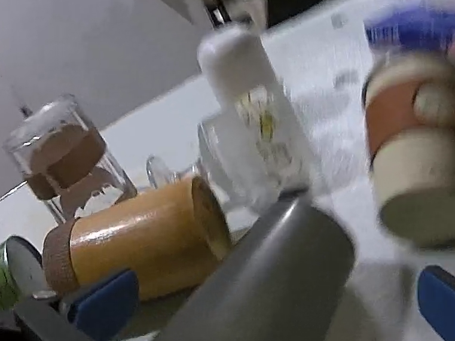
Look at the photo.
For a viewer looking at a mirror reflection of this photo, which item sits on the right-hand side, the matt grey metal cup or the glossy wooden-looking tumbler?
the glossy wooden-looking tumbler

If a divider is placed between the glossy wooden-looking tumbler and the matt grey metal cup, on which side of it in the image does the glossy wooden-looking tumbler end up, left or right?
left

